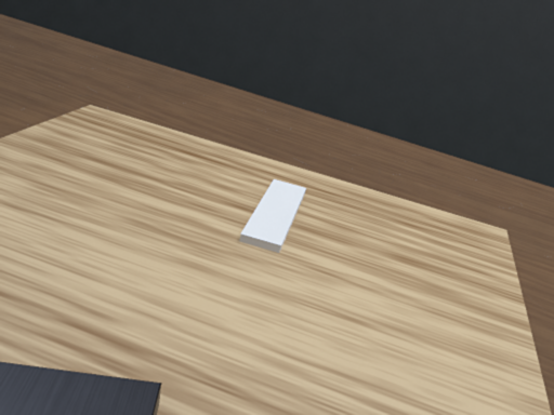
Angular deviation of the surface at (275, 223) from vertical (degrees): 90 deg
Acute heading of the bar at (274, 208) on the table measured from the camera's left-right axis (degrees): 77 deg
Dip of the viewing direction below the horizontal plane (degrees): 28 deg
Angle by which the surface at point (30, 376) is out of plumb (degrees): 90 deg
